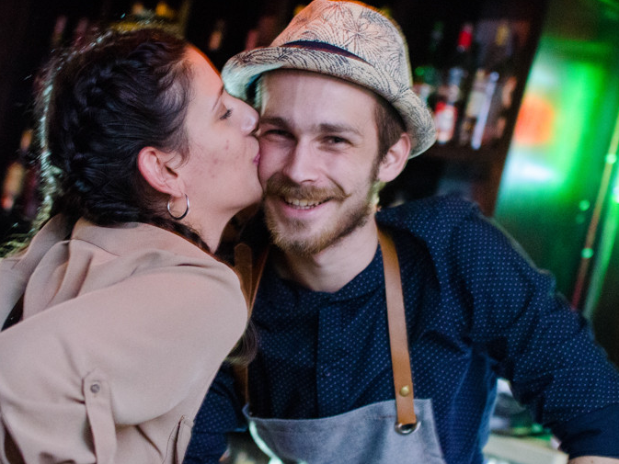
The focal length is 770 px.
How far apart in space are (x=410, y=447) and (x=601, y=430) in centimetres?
35

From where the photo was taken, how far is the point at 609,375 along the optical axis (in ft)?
4.75

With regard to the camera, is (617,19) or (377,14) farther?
(617,19)

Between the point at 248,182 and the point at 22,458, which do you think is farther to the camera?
the point at 248,182

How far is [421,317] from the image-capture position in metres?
1.53

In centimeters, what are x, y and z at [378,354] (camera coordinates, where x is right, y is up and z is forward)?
(14, -24, 151)

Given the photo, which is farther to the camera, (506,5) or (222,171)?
(506,5)

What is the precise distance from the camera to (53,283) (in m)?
0.98

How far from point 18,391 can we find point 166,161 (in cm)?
50

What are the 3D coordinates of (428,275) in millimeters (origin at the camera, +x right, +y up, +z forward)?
(240, -88, 1565)

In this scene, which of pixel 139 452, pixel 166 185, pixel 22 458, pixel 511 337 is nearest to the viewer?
pixel 22 458

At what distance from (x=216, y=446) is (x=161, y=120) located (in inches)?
28.0

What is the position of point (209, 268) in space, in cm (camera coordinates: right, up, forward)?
(-13, -5, 97)

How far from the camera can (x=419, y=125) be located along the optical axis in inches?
65.8

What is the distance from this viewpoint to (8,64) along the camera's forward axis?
387 centimetres

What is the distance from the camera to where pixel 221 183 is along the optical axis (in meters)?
1.26

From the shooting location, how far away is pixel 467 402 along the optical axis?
62.7 inches

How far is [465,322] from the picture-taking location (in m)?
1.52

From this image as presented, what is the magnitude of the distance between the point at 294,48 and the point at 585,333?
0.77 metres

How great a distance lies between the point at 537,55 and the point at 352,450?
5.83 ft

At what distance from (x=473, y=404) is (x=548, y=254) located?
63.4 inches

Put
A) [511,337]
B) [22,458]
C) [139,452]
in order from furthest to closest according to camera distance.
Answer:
[511,337], [139,452], [22,458]

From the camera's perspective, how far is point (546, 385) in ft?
4.77
